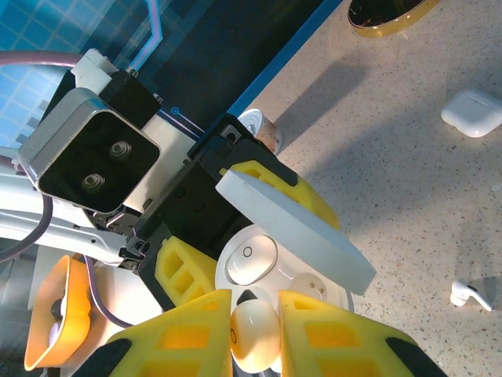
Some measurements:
What's the camera's distance to the earbud at 463,290? In inches, please. Return JSON. Answer: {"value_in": 10.6}
Distance of the lid at 309,239 from the lens? In inches, please. Return JSON. Answer: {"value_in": 3.5}
Longest side of the lid at 309,239 — how long? In inches, please. Return JSON. Answer: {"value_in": 2.2}
